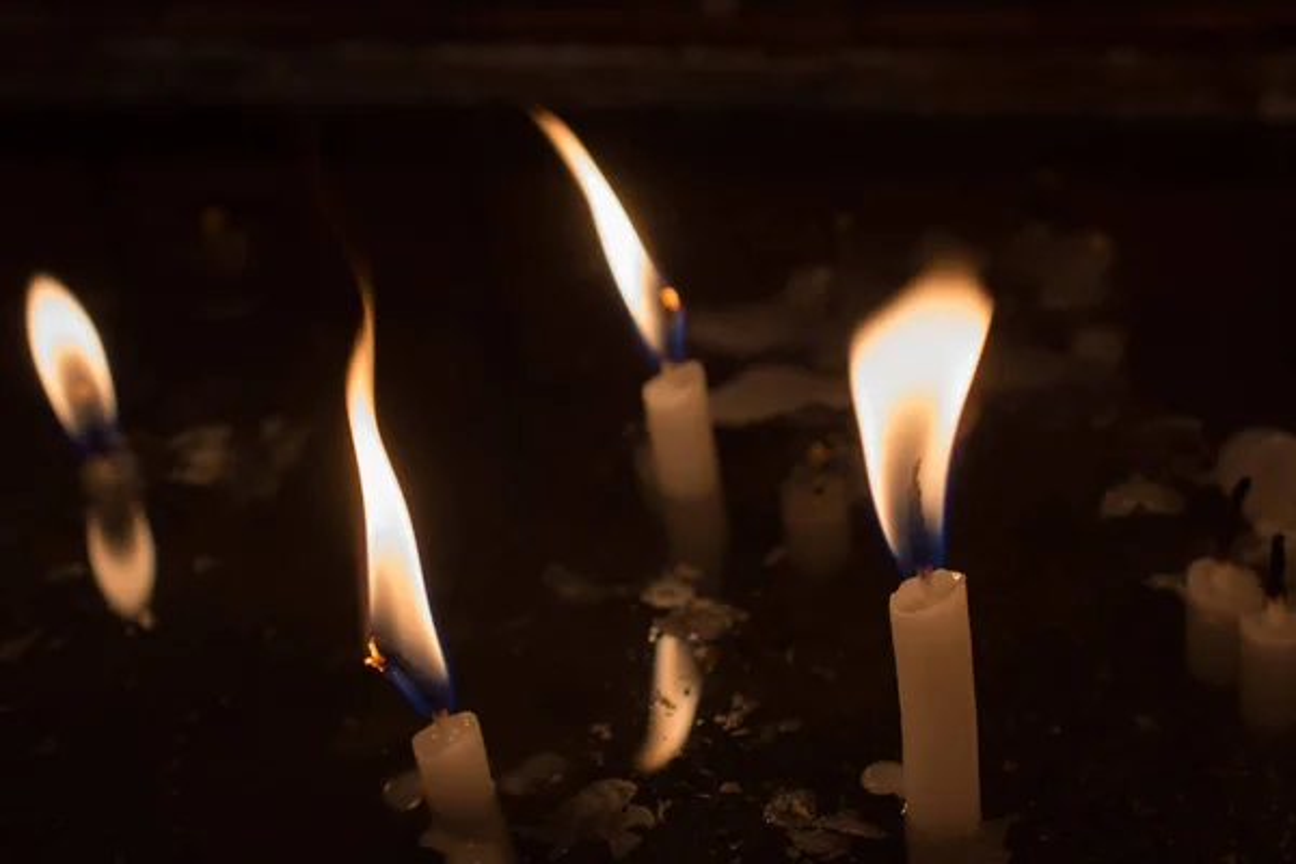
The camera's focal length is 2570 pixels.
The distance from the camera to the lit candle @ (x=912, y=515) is 35.4 cm.
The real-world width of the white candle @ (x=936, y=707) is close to 1.0 cm.
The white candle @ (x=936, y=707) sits 36.6 cm from the camera.
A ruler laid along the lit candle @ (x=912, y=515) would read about 8.1 cm.
